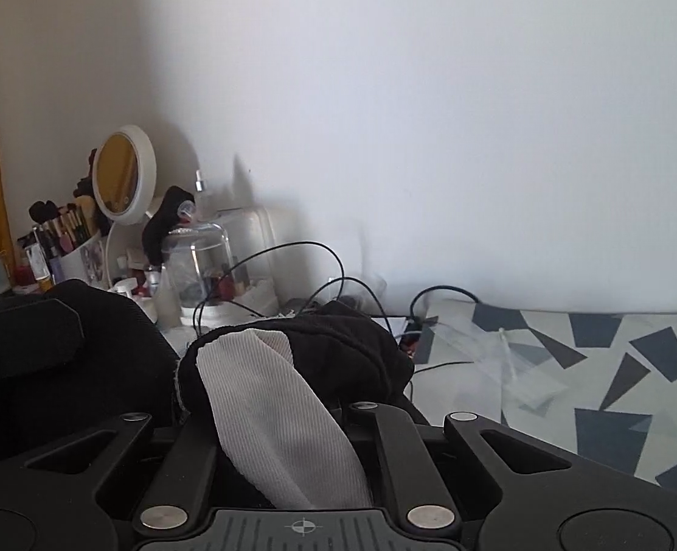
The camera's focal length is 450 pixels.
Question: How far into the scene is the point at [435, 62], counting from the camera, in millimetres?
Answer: 681 mm

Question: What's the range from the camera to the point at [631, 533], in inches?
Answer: 1.8 in

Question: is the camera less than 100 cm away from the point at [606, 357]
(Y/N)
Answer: Y

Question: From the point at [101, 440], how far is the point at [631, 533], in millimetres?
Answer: 92 mm

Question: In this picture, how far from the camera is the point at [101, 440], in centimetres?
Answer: 7.4 cm

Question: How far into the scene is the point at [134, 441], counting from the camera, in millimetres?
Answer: 74 mm

